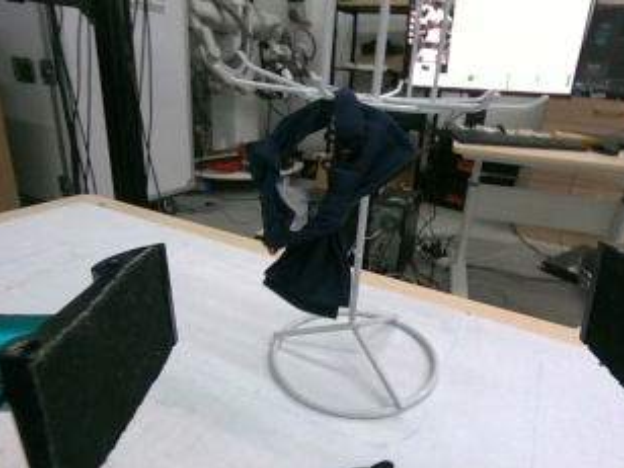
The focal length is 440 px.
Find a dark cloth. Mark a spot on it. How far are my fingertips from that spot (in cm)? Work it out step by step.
Where the fingertips would meet: pixel (365, 275), depth ≈ 11.2 cm
Dark cloth: pixel (306, 276), depth ≈ 24.5 cm
Ahead = object depth − fingertip depth = 24.5 − 11.2 = 13.3 cm
Right of the fingertips ≈ -2.2 cm
Down from the fingertips ≈ 1.0 cm
Distance = √(ahead² + right² + down²) = √(13.3² + (-2.2)² + 1.0²) = 13.5 cm
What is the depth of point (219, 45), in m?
2.889
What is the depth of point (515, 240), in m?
2.504
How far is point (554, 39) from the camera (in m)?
1.515
